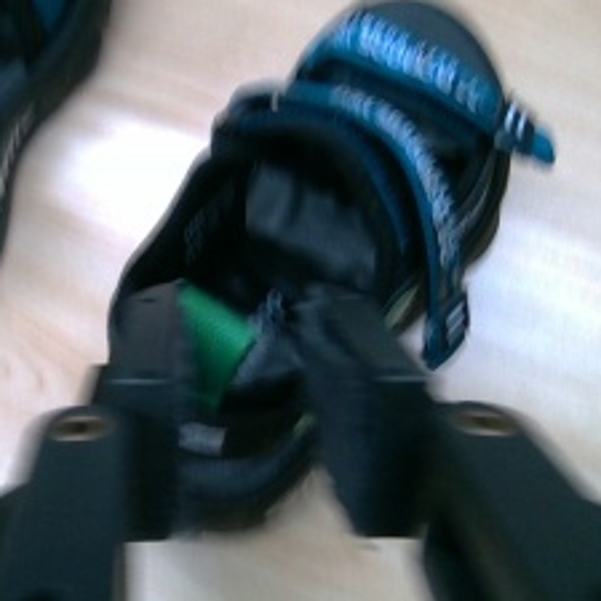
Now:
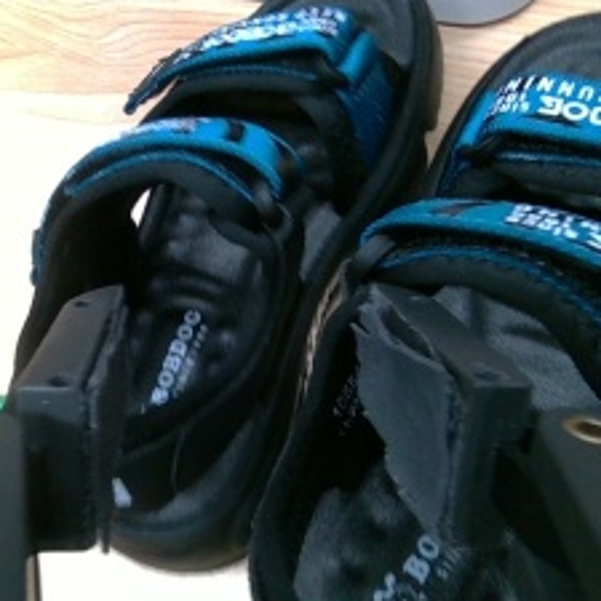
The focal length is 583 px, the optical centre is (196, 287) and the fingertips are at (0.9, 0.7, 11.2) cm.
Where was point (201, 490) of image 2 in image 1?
out of view
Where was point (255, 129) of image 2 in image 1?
out of view
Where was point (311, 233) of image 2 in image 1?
[0, 73]
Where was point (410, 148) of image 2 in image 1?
[88, 28]
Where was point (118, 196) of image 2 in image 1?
out of view
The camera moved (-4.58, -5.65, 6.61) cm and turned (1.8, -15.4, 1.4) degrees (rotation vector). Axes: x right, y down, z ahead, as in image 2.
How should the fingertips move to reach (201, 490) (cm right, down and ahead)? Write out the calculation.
Match in image 1: out of view, so can't triangulate
Depth: about 14.8 cm
Right of the camera = (x - centre x) * depth / focal length = (201 - 196) * 14.8 / 583 = 0.1 cm
Down from the camera = (y - centre y) * depth / focal length = (490 - 287) * 14.8 / 583 = 5.2 cm
Offset = (right, down, depth) - fingertips = (0.1, 5.2, 14.8) - (0.9, 0.7, 11.2) = (-0.8, 4.5, 3.6) cm
Would the fingertips close on that exact spot? no
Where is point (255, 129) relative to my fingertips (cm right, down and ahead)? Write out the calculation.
Match in image 1: out of view, so can't triangulate
Depth: about 13.5 cm
Right of the camera = (x - centre x) * depth / focal length = (255 - 196) * 13.5 / 583 = 1.4 cm
Down from the camera = (y - centre y) * depth / focal length = (129 - 287) * 13.5 / 583 = -3.7 cm
Offset = (right, down, depth) - fingertips = (1.4, -3.7, 13.5) - (0.9, 0.7, 11.2) = (0.5, -4.4, 2.3) cm
Would the fingertips close on that exact spot? no
